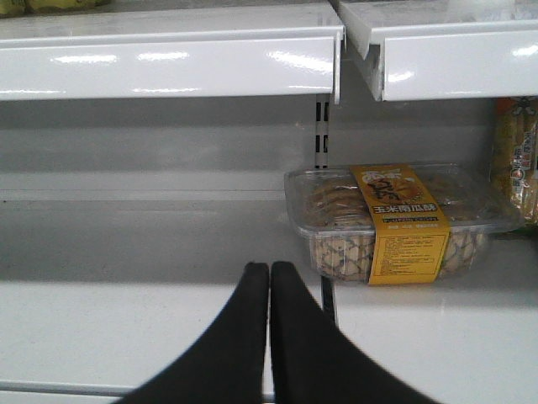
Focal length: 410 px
[request] The yellow label — depth, in inches? Tell me briefly.
[reply] It's about 16.1 in away.
[request] How far sideways must you move the gripper to be aligned with the yellow label, in inches? Tell me briefly.
[reply] From here, 5.1 in right.
